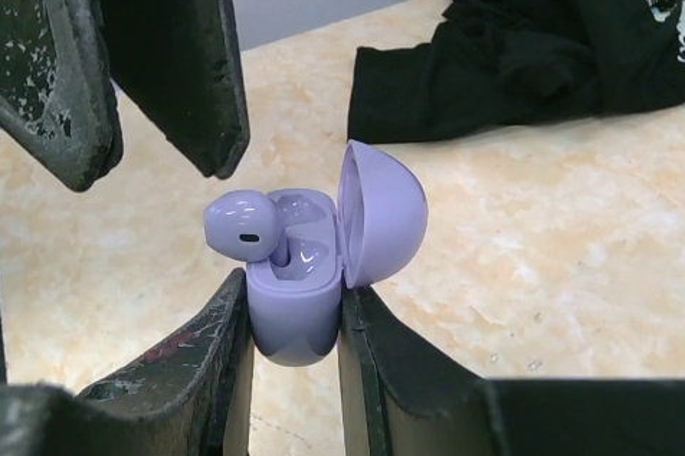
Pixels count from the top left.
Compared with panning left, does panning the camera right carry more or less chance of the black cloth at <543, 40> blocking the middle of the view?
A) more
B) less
A)
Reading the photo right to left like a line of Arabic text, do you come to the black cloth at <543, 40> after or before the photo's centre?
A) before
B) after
A)
